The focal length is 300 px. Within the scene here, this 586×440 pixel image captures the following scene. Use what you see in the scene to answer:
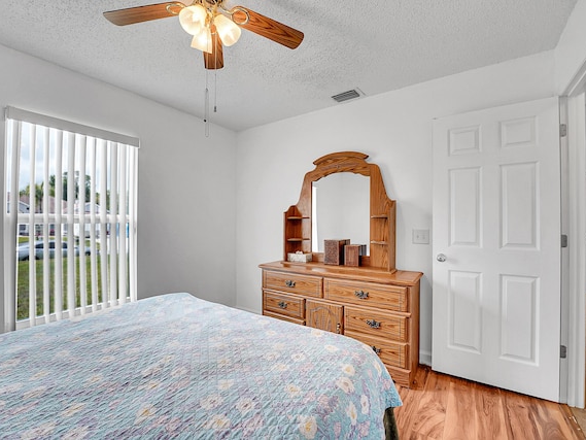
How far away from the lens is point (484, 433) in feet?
5.81

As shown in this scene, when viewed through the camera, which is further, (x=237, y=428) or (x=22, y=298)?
(x=22, y=298)

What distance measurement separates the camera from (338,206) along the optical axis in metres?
3.09

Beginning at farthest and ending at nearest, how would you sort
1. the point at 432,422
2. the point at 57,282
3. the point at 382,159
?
the point at 382,159 → the point at 57,282 → the point at 432,422

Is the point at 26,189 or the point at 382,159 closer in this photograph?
the point at 26,189

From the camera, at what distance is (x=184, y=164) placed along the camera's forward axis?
10.7 feet

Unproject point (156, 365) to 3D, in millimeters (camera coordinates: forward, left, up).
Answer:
(1154, 539, -570)

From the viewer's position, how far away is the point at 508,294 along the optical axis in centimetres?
218

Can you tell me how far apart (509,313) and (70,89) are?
3.80m

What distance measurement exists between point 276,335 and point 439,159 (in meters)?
1.92

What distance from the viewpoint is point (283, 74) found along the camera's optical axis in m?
2.49

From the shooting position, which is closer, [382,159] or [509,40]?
[509,40]

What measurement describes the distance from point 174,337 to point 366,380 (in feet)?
2.95

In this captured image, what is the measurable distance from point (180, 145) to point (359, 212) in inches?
81.1

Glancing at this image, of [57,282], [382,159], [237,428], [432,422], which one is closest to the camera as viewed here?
[237,428]

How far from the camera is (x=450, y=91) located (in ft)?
8.38

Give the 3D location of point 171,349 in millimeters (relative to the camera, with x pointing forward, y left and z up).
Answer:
(1289, 534, -569)

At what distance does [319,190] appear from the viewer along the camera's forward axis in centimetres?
323

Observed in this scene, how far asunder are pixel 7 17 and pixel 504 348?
394cm

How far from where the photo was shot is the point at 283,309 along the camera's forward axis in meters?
2.87

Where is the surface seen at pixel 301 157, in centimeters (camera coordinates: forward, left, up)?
(341, -9, 72)

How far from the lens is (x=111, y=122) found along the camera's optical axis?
2.64 m

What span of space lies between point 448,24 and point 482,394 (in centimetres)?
253
